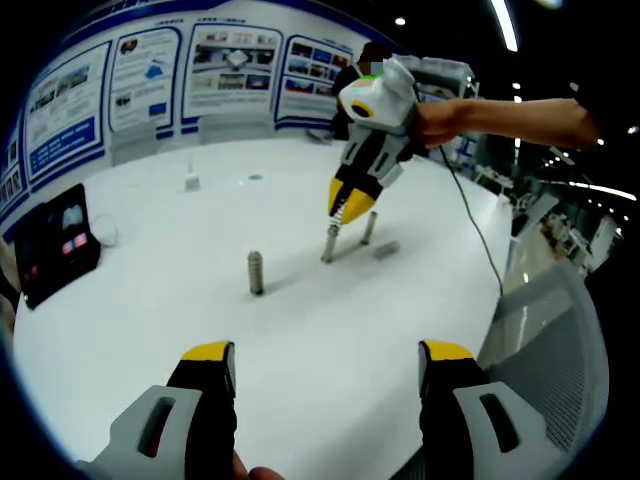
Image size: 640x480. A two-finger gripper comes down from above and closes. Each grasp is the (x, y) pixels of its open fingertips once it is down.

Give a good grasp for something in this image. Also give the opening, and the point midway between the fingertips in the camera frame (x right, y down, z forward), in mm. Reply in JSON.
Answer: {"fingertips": [[234, 280], [276, 270]], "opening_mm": 48, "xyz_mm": [-73, 33, 220]}

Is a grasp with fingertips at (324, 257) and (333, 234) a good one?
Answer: Yes

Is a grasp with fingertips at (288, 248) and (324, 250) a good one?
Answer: No

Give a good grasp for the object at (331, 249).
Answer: [[315, 235], [347, 257]]

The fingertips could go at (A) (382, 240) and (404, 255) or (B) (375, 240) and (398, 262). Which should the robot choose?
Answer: A

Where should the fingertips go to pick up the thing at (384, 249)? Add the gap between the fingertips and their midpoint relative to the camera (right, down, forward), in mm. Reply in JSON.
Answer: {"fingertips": [[383, 239], [402, 259]], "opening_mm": 54, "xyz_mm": [118, 7, 347]}

